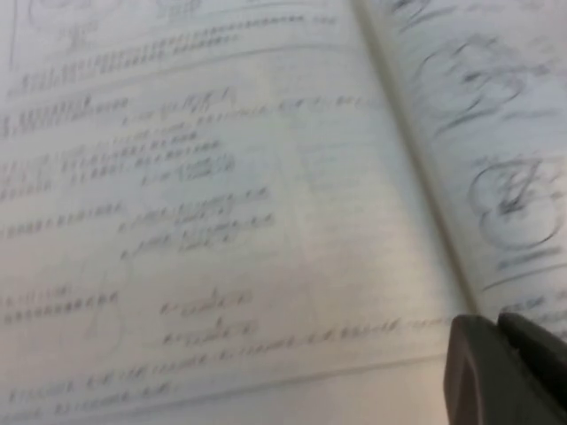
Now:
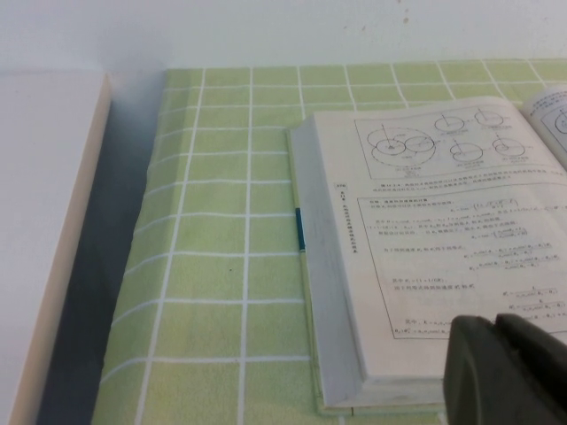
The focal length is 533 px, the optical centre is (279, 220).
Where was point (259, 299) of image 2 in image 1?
out of view
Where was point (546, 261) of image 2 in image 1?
[248, 226]
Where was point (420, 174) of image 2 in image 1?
[94, 44]
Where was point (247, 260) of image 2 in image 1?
out of view
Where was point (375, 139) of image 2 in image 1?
out of view
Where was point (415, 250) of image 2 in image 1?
[40, 226]
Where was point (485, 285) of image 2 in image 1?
[136, 293]
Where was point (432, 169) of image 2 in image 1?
[119, 28]
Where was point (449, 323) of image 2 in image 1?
[54, 390]
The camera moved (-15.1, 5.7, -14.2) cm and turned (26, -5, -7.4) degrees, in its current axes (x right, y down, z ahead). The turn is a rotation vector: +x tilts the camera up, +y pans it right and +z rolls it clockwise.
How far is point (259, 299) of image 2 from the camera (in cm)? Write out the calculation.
In image 1: out of view, so can't triangulate
Estimated depth ≈ 31.4 cm
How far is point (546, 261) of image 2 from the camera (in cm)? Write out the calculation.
In image 1: (248, 226)
Lens distortion: small
With the camera's turn undone = (248, 226) rotated by (-26, 5, 7.4) degrees = (277, 485)
Shift in x = 277 - 546 = -269 px
Pixels from centre = 277 - 279 = -2 px
Depth = (focal length × move right - pixels from centre × move ahead) / shift = (533 × (-15.1) - (-2) × (-14.2)) / (-269) = (-8048.3 - 28.4) / (-269) = -8076.7 / (-269) = 30.0 cm
